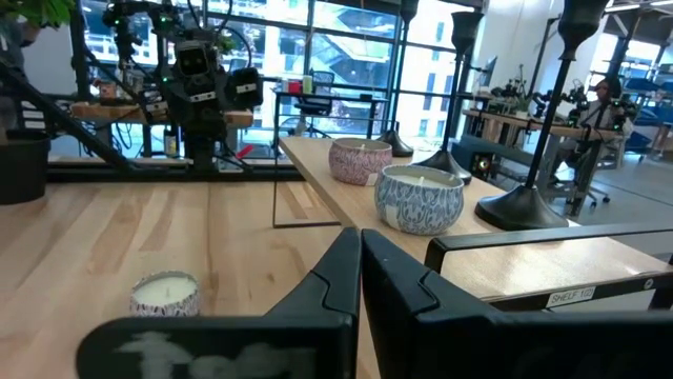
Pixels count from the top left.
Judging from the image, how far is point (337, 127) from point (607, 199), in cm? 307.5
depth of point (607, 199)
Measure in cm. 353.5
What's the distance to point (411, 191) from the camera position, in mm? 221
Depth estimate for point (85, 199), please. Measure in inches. 22.6
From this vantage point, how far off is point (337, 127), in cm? 438.4
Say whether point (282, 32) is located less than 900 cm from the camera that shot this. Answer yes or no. yes
